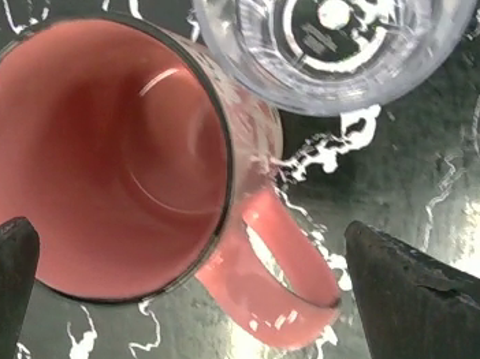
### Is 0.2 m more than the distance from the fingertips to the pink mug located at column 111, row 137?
yes

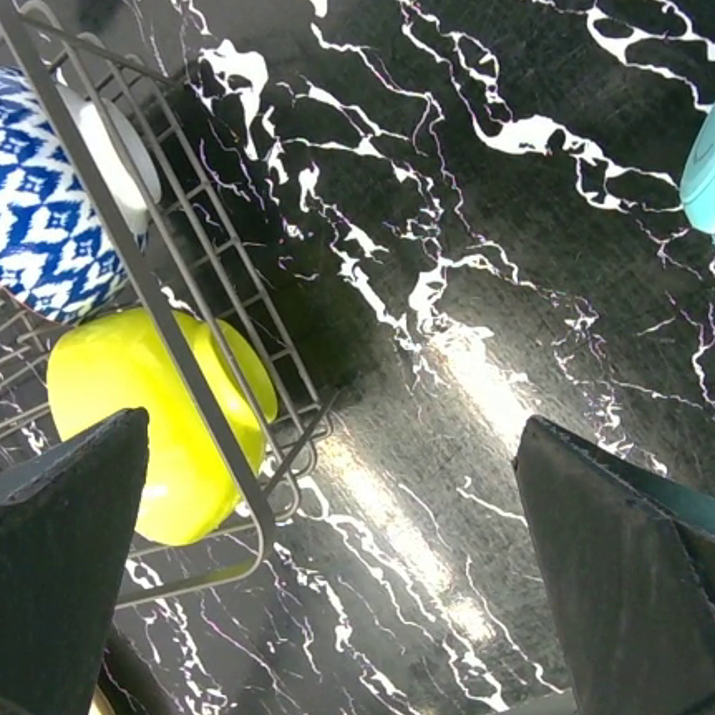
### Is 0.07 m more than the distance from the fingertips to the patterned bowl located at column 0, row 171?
no

